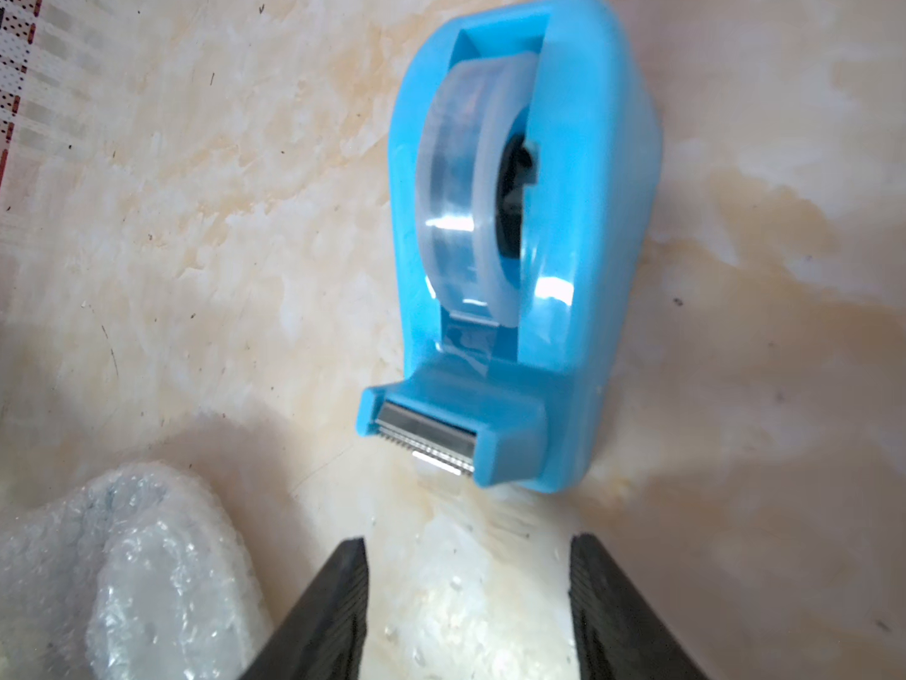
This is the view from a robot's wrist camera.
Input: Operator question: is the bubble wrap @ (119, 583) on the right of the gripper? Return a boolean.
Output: false
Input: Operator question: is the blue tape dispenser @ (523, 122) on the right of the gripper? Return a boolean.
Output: true
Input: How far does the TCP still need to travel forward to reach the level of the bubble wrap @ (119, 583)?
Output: About 3.5 cm along the axis.
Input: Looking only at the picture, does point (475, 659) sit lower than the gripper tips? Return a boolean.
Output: True.
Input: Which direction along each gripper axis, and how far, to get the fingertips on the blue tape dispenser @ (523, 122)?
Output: It's 1.2 cm to the right, 8.5 cm up and 3.2 cm forward in the gripper's frame.
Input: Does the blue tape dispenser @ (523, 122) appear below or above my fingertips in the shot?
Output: The blue tape dispenser @ (523, 122) appears above the fingertips in the shot.
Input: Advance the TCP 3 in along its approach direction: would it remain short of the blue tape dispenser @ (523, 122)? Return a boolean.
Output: false
